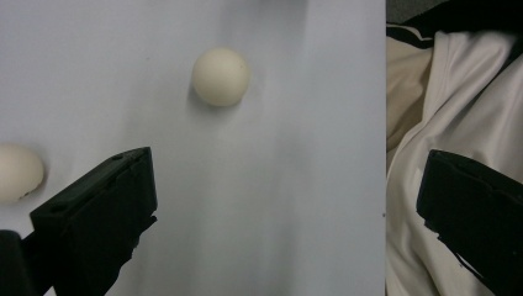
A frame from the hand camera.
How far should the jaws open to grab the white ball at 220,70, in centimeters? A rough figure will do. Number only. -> 4
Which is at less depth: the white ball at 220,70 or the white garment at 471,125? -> white ball
